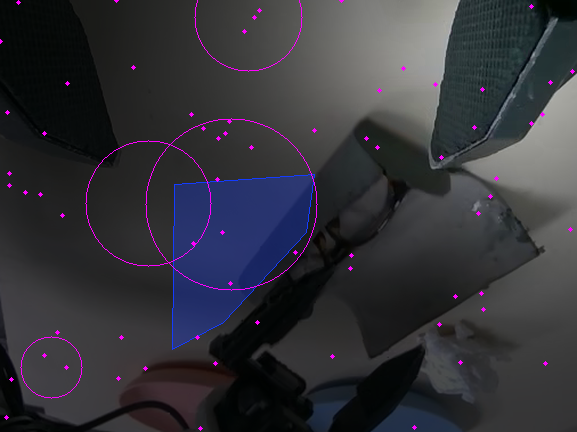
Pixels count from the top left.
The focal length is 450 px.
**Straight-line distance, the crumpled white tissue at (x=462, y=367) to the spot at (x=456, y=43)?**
318mm

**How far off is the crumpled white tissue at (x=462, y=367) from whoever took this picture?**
343mm

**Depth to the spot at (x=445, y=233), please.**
271mm

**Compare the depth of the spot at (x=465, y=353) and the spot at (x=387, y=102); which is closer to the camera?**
the spot at (x=387, y=102)

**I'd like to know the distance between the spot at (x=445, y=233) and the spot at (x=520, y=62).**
224mm

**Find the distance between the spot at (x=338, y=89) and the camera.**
210mm

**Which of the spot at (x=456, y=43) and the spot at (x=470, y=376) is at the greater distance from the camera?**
the spot at (x=470, y=376)

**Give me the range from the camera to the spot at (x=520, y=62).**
59mm

